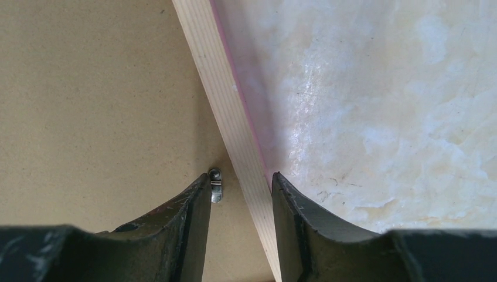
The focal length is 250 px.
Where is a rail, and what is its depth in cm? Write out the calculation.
Pixel: (220, 88)
Edge pixels: (224, 141), (252, 131)
Size in pixels = √((252 - 224)² + (141 - 131)²) = 30 px
Physical size ≈ 1.7 cm
Distance = focal length · physical size / size in pixels = 250 · 1.7 / 30 = 14.2 cm
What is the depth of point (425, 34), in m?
0.129
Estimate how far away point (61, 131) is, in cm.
14.8
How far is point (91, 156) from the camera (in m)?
0.155
